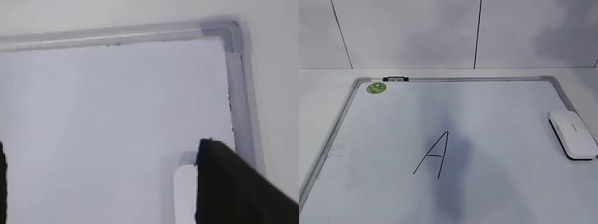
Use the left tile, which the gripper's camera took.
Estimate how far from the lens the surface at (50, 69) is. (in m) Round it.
0.55 meters
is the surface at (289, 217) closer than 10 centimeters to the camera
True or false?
True
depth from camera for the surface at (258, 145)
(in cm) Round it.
50 centimeters
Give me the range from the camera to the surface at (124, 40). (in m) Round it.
0.56 meters
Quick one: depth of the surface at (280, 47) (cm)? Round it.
53 centimeters
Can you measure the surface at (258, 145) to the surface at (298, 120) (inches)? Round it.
2 inches
